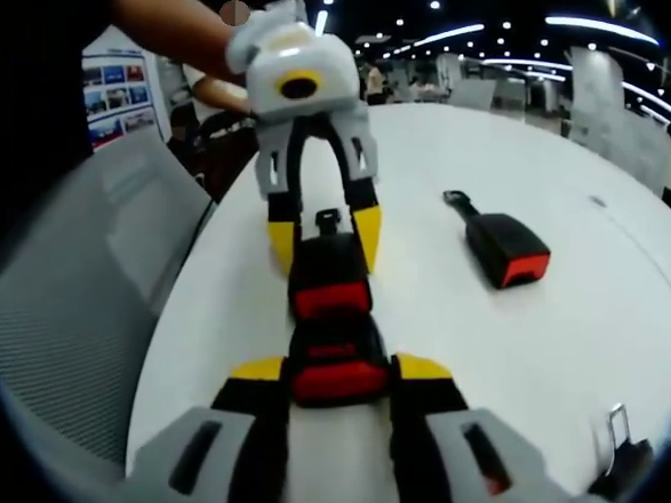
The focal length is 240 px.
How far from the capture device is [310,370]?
0.331ft

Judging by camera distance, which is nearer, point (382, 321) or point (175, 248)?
point (382, 321)

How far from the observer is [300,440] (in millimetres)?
93

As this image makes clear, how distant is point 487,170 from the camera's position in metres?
0.313

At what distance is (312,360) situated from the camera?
0.105m

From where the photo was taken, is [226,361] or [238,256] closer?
[226,361]

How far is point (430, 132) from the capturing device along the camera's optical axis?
56.8cm

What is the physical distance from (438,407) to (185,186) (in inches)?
15.87

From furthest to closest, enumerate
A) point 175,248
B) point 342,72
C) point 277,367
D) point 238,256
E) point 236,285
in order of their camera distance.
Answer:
point 175,248 > point 238,256 > point 236,285 > point 342,72 > point 277,367

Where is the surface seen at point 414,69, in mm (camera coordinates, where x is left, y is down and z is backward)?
(-1975, -4532, -4497)

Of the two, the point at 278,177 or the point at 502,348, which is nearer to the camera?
the point at 502,348

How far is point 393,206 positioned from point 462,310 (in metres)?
0.150

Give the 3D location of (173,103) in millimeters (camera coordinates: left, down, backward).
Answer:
(1622, -1489, -1664)

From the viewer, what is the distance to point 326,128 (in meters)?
0.174

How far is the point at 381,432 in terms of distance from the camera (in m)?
0.092

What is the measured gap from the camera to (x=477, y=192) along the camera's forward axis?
0.854 feet

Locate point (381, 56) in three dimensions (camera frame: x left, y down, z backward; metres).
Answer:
(-1.173, -4.931, -4.548)

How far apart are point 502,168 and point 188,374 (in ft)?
1.592

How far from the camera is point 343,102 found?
14.2 cm

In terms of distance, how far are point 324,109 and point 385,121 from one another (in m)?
0.742

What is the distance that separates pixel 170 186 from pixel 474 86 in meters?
1.708

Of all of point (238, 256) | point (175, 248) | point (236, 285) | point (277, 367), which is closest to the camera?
point (277, 367)

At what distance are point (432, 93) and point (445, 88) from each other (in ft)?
1.817
